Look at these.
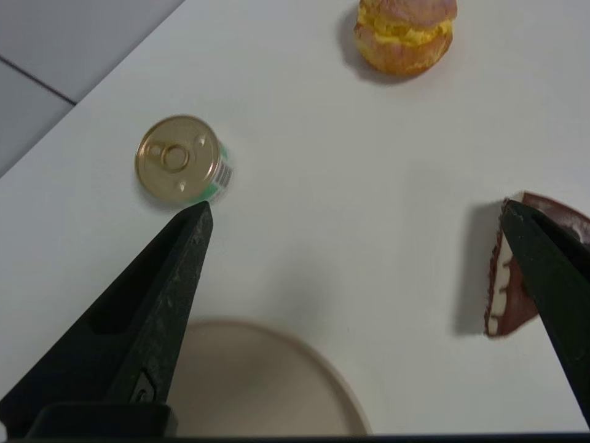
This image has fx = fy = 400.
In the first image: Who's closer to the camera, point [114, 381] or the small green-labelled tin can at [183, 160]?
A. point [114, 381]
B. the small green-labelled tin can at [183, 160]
A
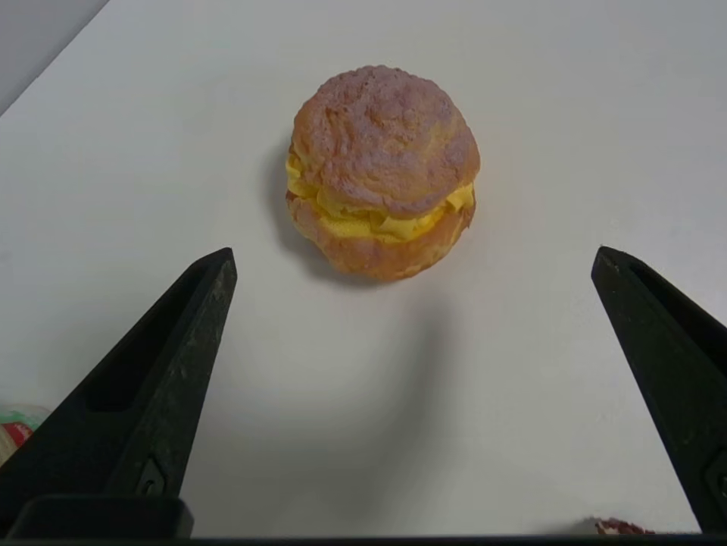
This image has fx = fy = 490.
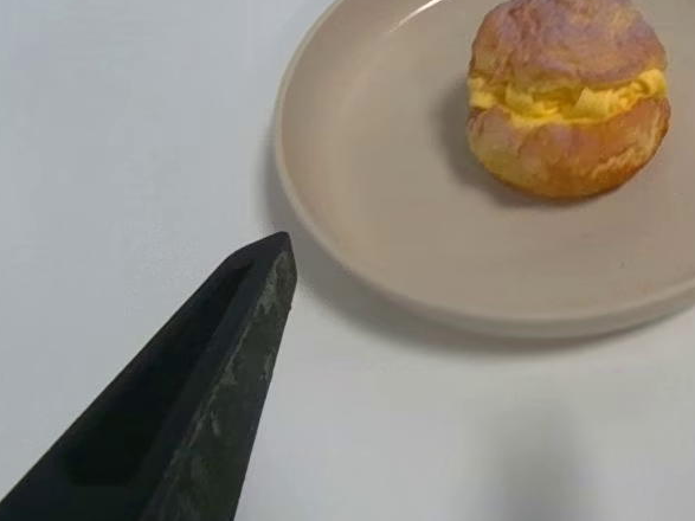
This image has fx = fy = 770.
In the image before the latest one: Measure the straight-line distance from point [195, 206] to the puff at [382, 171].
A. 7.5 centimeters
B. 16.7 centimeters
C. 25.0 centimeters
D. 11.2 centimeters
D
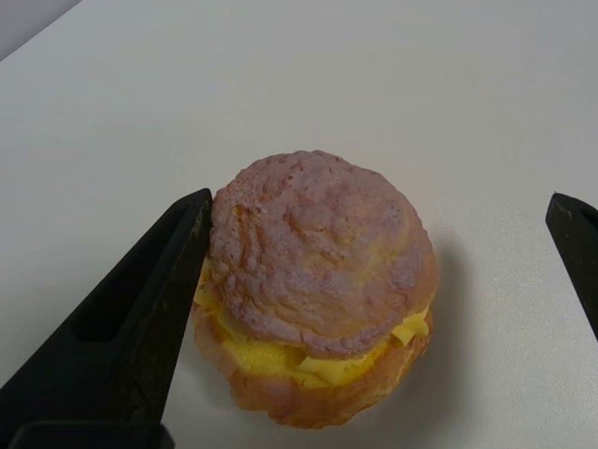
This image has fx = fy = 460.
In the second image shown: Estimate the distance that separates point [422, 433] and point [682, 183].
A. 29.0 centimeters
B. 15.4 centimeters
B
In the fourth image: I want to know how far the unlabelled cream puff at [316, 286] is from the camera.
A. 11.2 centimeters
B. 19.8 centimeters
A
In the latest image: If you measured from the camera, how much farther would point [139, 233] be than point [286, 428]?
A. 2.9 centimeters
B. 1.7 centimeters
A
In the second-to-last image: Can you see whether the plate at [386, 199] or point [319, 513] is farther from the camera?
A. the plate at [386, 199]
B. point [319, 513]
A
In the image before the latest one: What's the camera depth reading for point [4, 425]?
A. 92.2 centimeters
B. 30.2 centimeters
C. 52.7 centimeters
B
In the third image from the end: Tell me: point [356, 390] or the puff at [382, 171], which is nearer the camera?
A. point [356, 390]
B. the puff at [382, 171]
B
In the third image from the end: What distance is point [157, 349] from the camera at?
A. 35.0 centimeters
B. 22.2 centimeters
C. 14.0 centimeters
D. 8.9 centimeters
D
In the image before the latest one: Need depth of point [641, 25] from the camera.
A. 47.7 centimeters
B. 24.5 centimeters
B
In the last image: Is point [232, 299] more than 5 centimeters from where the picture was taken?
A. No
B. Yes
B
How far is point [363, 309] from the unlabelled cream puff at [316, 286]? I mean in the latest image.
1.3 centimeters
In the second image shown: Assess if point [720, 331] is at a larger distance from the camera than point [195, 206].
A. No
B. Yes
A
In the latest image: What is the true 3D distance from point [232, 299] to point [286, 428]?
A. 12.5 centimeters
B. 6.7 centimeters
B
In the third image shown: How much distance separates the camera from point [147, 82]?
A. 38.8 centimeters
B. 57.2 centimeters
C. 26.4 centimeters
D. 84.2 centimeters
A
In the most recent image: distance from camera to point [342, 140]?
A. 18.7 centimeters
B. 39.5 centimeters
A
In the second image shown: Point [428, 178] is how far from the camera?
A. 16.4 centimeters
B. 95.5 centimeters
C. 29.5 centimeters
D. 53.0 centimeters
A
